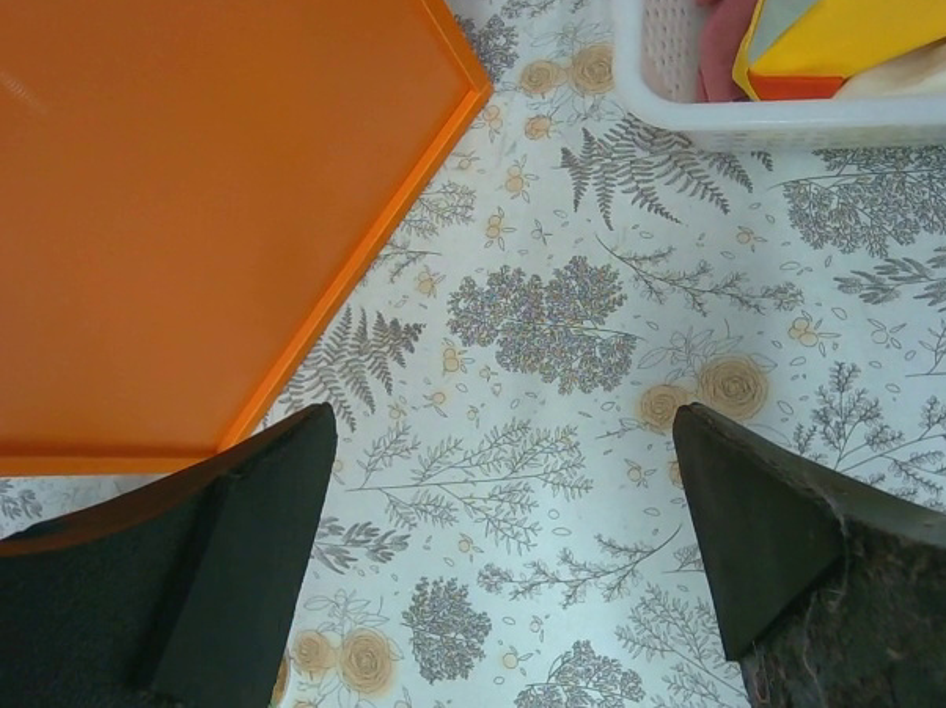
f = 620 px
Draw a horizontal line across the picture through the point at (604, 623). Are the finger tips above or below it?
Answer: above
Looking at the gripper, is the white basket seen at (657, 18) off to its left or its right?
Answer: right
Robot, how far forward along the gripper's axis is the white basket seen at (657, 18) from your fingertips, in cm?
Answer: 26.4
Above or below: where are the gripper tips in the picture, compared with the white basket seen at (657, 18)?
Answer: below
